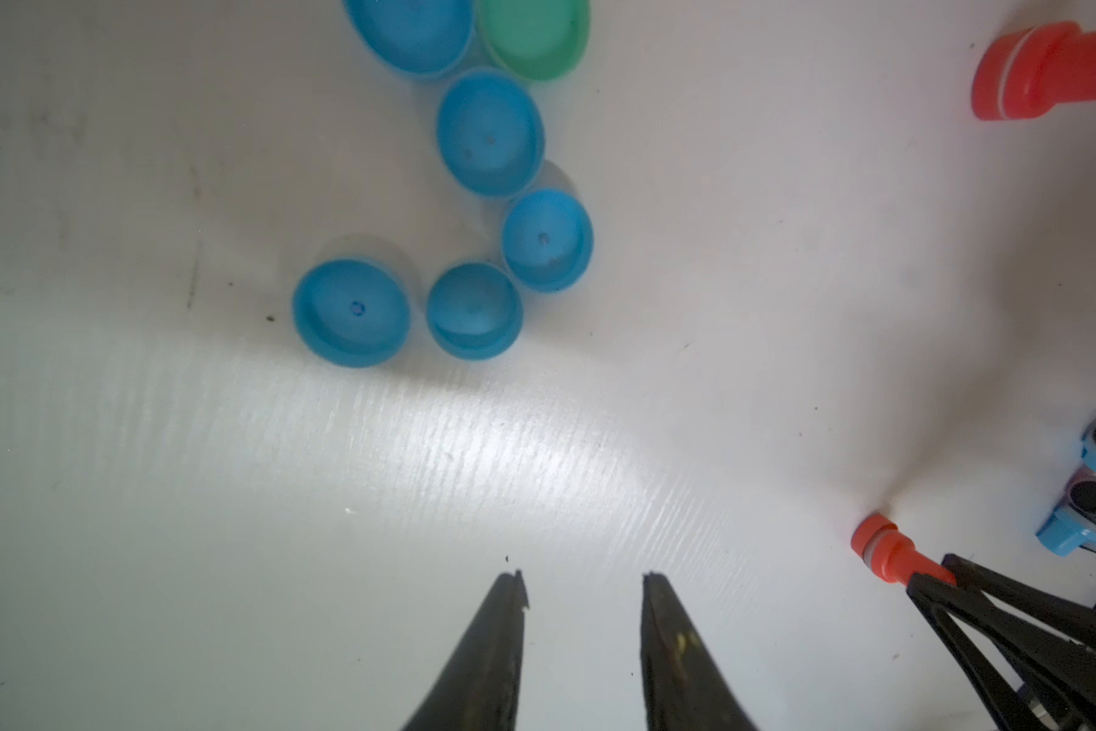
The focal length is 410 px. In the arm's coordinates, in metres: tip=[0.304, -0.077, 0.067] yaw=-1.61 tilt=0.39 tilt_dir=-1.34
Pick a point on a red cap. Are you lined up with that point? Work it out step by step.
Red cap: pixel (1053, 64)
Going straight down, the gripper lands at: (525, 462)
Gap right in the picture: about 0.175 m
Gap up in the picture: about 0.118 m
Picture right, in the arm's axes = (cos(yaw), sin(yaw)) = (cos(-1.61), sin(-1.61)) = (-0.039, -0.999)
Picture up, in the arm's axes = (-sin(yaw), cos(yaw)) = (0.999, -0.039)
Move = gap right * picture right + gap up * picture up = 0.175 * (-0.039, -0.999) + 0.118 * (0.999, -0.039) = (0.111, -0.179) m
New position = tip + move = (0.304, -0.077) + (0.111, -0.179) = (0.415, -0.256) m
Distance to move = sqrt(0.111^2 + (-0.179)^2) = 0.211 m
Lined up (within 0.02 m)? 0.211 >= 0.02, so no
